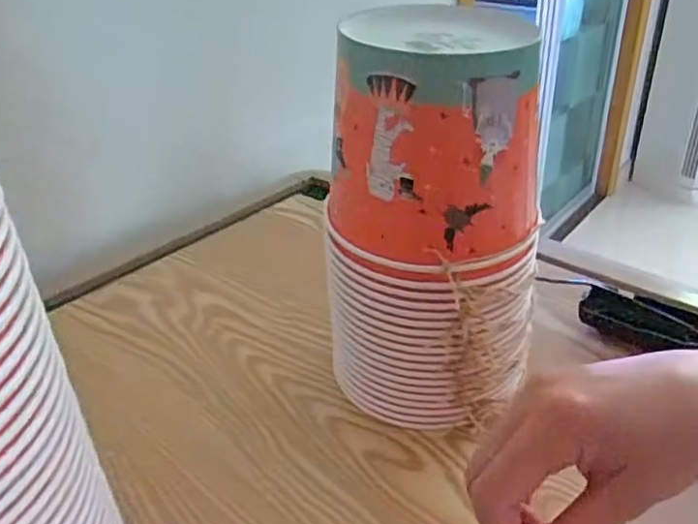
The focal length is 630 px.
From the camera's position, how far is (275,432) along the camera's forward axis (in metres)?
0.49

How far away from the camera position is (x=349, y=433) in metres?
0.48

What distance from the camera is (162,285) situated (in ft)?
2.20

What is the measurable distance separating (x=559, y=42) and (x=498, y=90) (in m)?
1.72

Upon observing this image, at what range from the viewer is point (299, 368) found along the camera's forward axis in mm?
551

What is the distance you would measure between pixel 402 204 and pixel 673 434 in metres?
0.21

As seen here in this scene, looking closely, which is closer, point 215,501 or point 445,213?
point 445,213

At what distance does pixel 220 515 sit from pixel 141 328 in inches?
9.41

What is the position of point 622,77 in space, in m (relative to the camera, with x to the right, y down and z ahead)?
(1.028, -0.695, 2.271)

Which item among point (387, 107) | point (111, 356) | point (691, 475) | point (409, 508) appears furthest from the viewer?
point (111, 356)

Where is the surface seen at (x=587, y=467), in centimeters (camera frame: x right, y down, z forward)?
(9.5, 8.2, 24.0)

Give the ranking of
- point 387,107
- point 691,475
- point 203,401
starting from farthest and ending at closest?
point 203,401
point 387,107
point 691,475

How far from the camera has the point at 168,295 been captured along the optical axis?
25.76 inches

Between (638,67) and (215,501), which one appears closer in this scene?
(215,501)

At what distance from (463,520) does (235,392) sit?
22.0cm

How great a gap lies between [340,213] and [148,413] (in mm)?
236

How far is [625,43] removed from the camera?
7.207ft

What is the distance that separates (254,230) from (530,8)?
172.6 cm

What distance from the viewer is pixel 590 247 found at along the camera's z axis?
239.1cm

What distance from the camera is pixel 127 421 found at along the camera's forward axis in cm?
51.4

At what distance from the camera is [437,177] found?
14.99 inches

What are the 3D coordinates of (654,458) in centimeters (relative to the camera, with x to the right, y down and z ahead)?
(12.2, 7.8, 23.7)

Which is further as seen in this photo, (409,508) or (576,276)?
(576,276)
